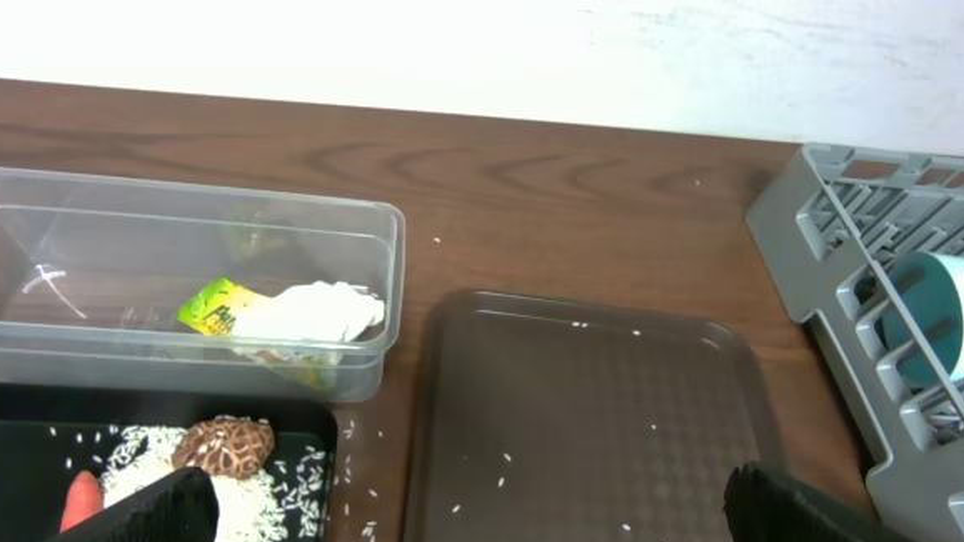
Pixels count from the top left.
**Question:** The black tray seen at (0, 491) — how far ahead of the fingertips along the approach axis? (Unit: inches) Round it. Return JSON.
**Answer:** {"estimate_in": 7}

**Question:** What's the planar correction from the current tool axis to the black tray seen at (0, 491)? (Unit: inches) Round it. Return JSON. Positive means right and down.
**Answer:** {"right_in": -12, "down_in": 7}

